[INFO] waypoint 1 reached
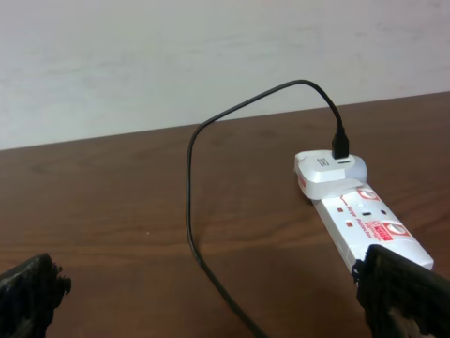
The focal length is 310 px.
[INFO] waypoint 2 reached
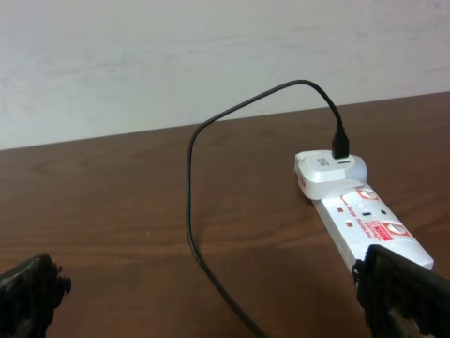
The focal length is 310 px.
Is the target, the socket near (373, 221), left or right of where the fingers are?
right
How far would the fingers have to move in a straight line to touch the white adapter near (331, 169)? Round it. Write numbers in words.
twenty-seven centimetres
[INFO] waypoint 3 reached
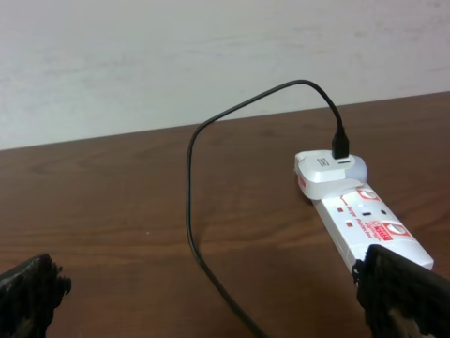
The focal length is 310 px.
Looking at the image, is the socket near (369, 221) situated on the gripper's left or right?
right
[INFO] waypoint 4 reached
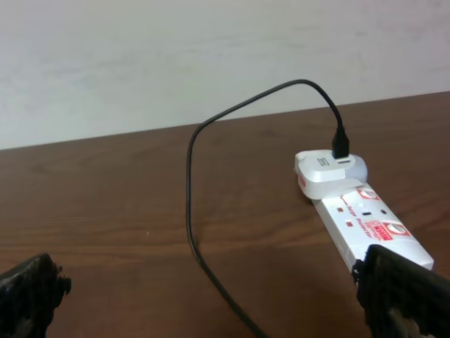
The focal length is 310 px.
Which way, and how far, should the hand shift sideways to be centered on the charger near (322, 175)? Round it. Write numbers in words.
thirteen centimetres right
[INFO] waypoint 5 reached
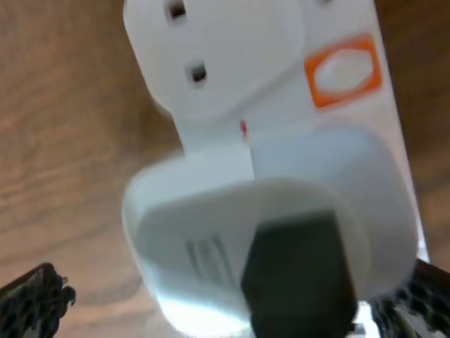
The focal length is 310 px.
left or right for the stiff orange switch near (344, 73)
right
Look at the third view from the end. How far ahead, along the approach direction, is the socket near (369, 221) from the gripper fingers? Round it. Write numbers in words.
seventeen centimetres
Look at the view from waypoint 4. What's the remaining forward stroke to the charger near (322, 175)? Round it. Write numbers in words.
twenty-two centimetres
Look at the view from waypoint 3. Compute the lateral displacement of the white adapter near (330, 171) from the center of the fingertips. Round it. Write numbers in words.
thirteen centimetres right
